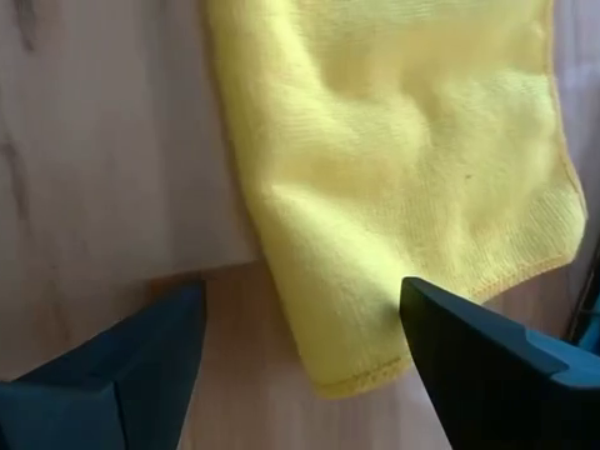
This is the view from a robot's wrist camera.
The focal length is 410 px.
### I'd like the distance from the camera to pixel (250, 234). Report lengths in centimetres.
Approximately 11.1 centimetres

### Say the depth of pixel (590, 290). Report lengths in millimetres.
Approximately 213 millimetres

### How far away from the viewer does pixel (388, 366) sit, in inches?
Approximately 4.3 inches

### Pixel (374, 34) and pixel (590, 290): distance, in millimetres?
Approximately 177 millimetres

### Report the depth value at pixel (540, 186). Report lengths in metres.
Approximately 0.164 metres

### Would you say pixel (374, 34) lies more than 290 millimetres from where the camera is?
No

